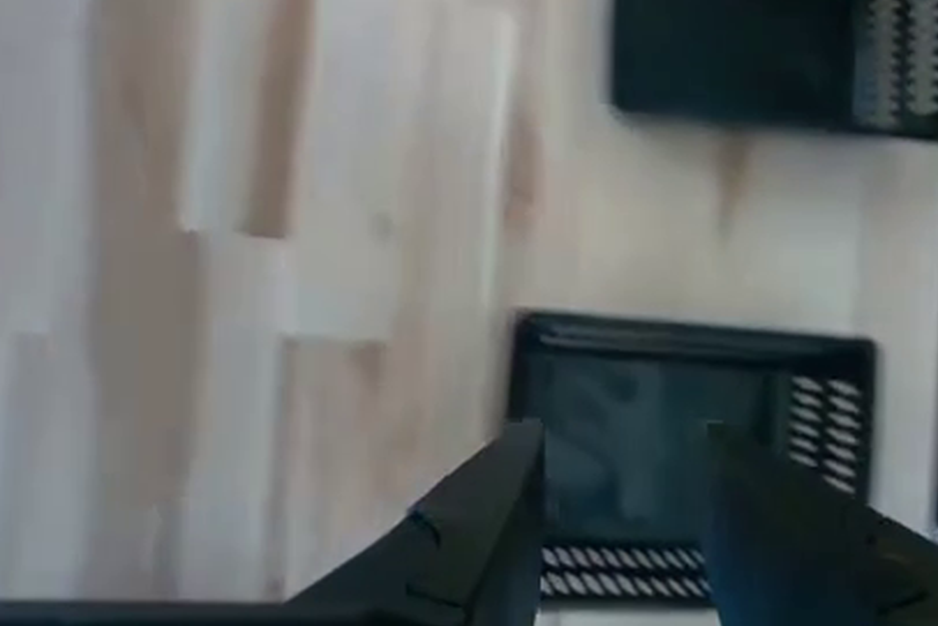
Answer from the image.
**In the direction the gripper is pointing, how far off is the black basket at (622, 382)? [millimeters]**
About 219 millimeters

